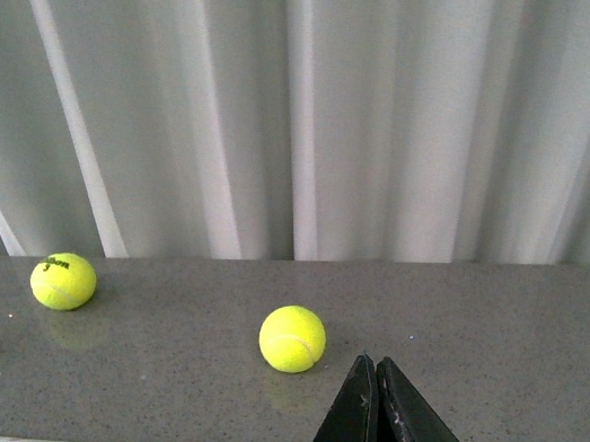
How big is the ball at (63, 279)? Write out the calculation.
Actual size ≈ 6.8 cm
Edge pixels: (63, 253), (63, 309)
Apparent size = 309 - 253 = 56 px
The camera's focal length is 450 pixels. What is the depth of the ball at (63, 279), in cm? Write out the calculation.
Depth = focal length × actual size / apparent size = 450 × 6.8 / 56 = 54.6 cm
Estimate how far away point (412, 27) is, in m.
0.52
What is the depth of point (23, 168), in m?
0.60
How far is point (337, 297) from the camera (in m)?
0.59
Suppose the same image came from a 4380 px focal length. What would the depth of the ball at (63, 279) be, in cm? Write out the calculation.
Depth = focal length × actual size / apparent size = 4380 × 6.8 / 56 = 531.9 cm
